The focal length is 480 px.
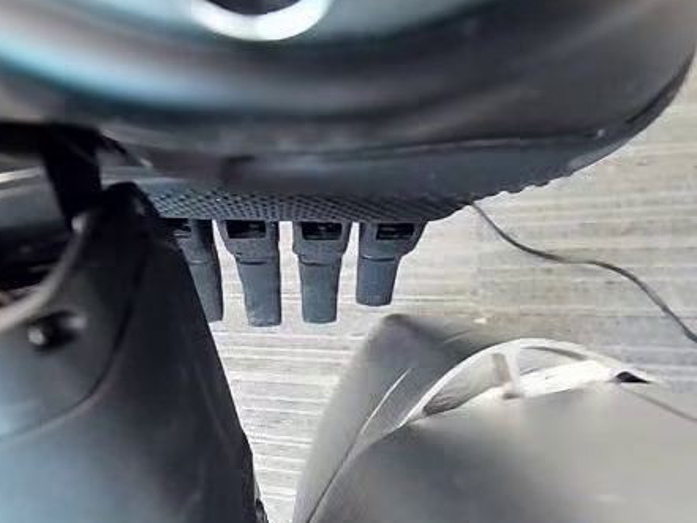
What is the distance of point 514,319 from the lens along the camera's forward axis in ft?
2.10

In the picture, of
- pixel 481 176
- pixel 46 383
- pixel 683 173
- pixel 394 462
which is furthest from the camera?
pixel 683 173

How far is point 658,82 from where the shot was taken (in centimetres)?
6.3

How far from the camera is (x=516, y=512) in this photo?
8.7 centimetres

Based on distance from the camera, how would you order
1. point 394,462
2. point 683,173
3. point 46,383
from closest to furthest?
1. point 46,383
2. point 394,462
3. point 683,173

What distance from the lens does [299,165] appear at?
68 mm

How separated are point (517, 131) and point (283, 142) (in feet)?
0.10

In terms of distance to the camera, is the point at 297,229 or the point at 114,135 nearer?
the point at 114,135

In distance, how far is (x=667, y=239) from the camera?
602 mm

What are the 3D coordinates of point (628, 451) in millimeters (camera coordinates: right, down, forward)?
(56, 38, 100)

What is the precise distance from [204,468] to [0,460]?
0.080 feet

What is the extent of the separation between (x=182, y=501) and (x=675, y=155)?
0.71 metres

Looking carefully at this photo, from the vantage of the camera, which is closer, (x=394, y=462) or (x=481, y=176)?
(x=481, y=176)

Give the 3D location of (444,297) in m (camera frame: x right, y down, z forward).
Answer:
(0.133, 0.051, 0.676)

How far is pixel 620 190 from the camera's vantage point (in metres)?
0.62

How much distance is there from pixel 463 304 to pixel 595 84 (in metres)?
0.62

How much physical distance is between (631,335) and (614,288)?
60 millimetres

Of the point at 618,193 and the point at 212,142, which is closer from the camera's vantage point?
the point at 212,142

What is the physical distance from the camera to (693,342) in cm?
58.5

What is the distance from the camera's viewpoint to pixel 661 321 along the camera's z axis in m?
0.60

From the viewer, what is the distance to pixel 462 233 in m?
0.68

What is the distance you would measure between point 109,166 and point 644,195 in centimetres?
68.0

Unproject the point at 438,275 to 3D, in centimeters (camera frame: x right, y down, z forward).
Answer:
(12.5, 2.0, 68.0)
